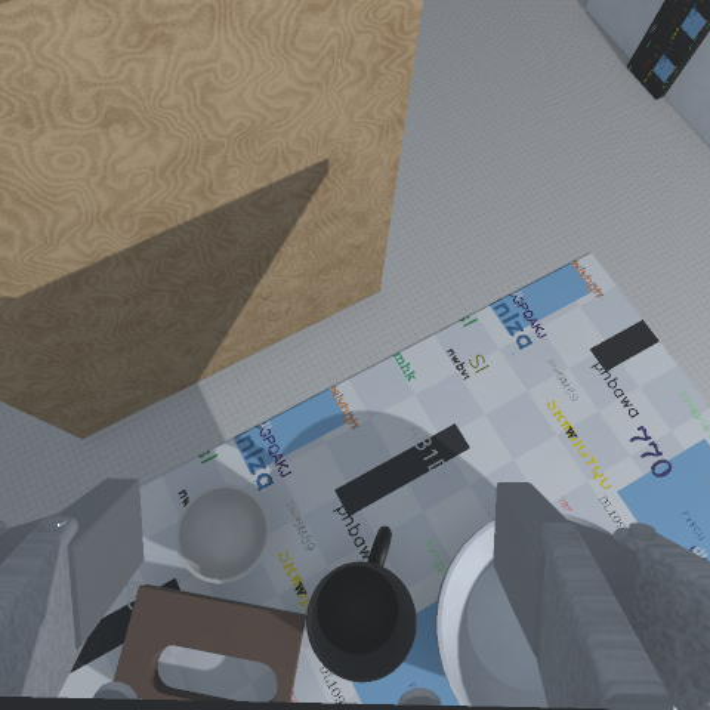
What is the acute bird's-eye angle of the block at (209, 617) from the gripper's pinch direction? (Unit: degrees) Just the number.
9
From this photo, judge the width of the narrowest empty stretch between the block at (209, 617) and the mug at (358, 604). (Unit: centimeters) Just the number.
0.7
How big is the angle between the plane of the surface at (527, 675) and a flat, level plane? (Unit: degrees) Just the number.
0
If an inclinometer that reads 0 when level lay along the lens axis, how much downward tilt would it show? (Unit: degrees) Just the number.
71
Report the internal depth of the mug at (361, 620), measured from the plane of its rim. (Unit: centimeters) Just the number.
9.5
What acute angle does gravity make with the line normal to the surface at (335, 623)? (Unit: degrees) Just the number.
0
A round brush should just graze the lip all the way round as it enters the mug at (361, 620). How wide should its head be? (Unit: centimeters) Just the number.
7.2
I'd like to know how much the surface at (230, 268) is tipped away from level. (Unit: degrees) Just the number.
90
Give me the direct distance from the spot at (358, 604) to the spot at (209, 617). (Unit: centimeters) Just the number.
12.1
